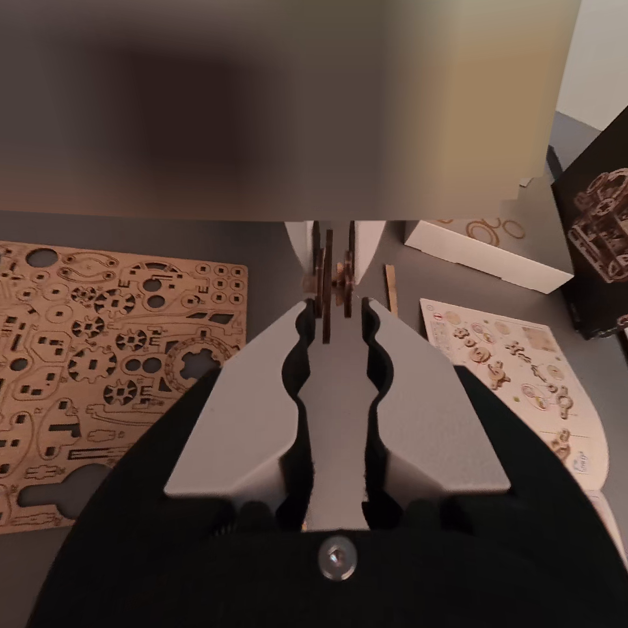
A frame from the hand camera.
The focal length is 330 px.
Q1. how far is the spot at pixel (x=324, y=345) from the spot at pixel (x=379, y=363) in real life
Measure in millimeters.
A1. 144 mm

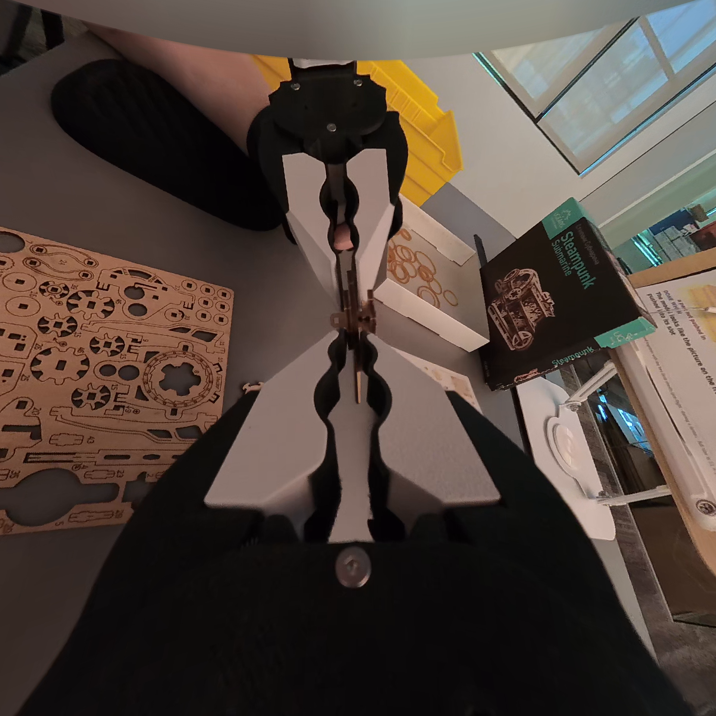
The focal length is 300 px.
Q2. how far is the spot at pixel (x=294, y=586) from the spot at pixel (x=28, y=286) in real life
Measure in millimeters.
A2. 234 mm

